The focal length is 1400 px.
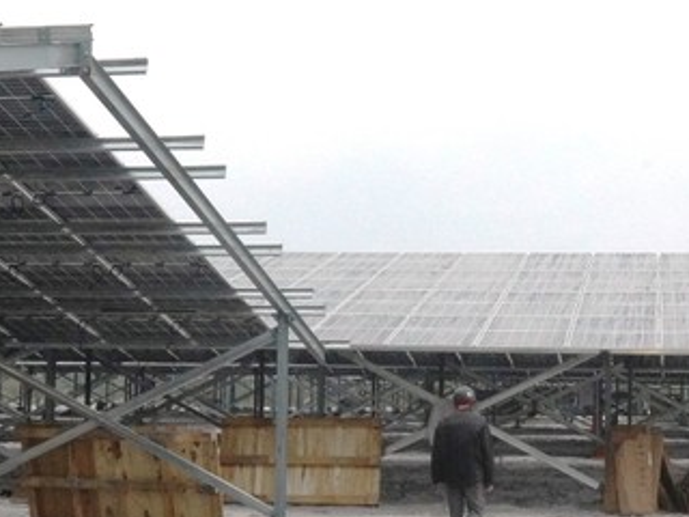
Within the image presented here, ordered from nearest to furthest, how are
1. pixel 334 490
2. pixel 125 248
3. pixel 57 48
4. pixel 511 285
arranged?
pixel 57 48 < pixel 125 248 < pixel 334 490 < pixel 511 285

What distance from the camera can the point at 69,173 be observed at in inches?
447

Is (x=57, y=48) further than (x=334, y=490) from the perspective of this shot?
No

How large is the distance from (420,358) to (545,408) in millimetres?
2522

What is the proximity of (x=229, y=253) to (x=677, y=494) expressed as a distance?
845 cm

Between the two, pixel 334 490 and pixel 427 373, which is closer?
pixel 334 490

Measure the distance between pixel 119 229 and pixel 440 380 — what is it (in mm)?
11511

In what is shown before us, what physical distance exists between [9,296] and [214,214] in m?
3.55

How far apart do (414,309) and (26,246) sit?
27.8ft

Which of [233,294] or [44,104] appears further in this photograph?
[233,294]

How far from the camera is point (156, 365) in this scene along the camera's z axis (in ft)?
77.7

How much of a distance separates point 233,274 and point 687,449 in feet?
48.9

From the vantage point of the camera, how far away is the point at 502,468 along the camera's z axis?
24966 millimetres

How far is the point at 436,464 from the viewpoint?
1338 centimetres

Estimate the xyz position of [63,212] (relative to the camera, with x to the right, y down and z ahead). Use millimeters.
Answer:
(-2462, -405, 12301)

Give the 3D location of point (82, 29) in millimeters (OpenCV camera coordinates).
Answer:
(-1783, -1563, 9585)

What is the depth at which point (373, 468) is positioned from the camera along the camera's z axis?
18.3m

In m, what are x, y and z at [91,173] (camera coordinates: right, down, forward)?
(-2.04, -0.68, 11.31)

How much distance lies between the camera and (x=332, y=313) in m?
20.3

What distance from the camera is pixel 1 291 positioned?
14.4 meters

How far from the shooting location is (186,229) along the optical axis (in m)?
12.4

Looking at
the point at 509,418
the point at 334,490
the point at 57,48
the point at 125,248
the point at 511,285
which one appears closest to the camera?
the point at 57,48

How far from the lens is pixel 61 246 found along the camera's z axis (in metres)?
13.0
